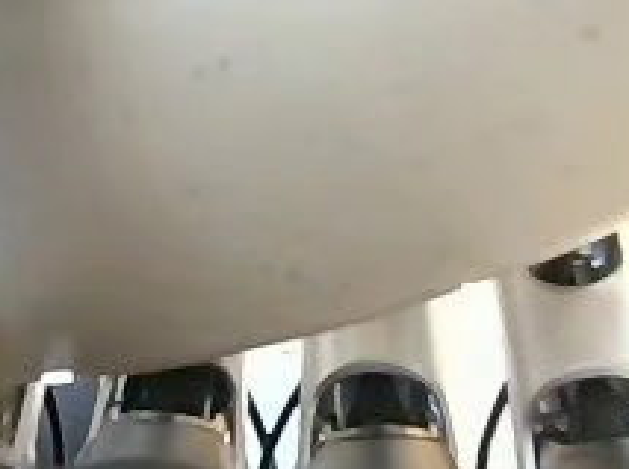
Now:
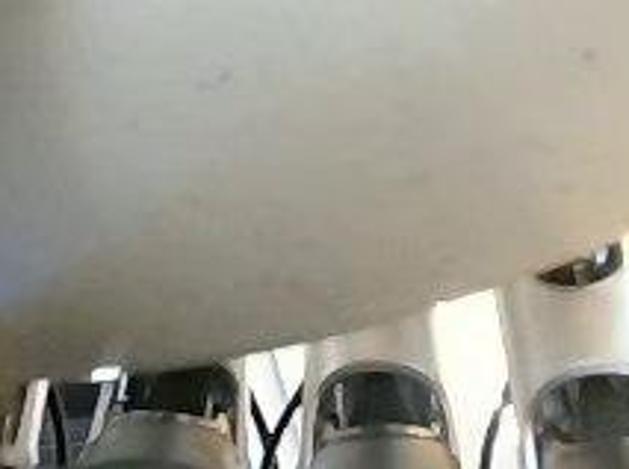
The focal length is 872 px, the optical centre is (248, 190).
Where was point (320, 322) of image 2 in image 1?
moved
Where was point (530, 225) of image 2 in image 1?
moved
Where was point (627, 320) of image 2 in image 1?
on the gripper
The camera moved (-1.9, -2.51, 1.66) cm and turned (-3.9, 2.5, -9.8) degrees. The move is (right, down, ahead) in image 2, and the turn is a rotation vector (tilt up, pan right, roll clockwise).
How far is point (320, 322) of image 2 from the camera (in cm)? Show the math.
Same point in image 1: it moved, so can't triangulate
Depth by eye ≈ 8.4 cm
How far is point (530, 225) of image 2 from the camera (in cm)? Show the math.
Same point in image 1: it moved, so can't triangulate
Depth by eye ≈ 7.9 cm
